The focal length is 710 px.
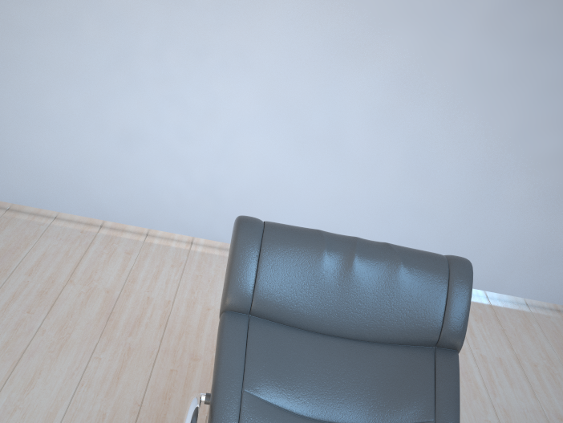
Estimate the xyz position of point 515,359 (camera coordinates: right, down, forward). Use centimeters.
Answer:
(119, 75, 353)

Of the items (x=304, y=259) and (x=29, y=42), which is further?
(x=29, y=42)

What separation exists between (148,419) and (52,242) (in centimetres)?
142

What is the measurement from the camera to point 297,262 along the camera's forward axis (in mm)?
2055

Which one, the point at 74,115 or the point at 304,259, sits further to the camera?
the point at 74,115

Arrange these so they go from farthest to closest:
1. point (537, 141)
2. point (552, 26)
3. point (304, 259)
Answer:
1. point (537, 141)
2. point (552, 26)
3. point (304, 259)

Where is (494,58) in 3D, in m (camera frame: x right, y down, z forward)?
(1.09, -0.78, 3.58)

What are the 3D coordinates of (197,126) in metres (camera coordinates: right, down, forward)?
(-0.43, -0.44, 3.76)

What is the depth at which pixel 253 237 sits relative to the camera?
2.05 meters

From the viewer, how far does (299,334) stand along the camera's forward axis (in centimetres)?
205

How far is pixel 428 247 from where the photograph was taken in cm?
400

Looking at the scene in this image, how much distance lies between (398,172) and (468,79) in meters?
0.61

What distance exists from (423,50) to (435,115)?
351mm

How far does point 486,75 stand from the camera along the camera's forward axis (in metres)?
3.62

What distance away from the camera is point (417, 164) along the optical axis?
3812 millimetres

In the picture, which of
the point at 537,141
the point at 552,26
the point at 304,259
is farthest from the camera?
the point at 537,141

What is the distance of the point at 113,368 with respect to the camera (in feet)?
9.44

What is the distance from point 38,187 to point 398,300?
8.20 ft

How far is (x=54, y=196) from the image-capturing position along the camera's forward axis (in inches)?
155

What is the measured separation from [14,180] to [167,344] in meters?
1.43

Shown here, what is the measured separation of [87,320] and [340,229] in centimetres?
148

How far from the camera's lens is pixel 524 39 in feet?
11.6
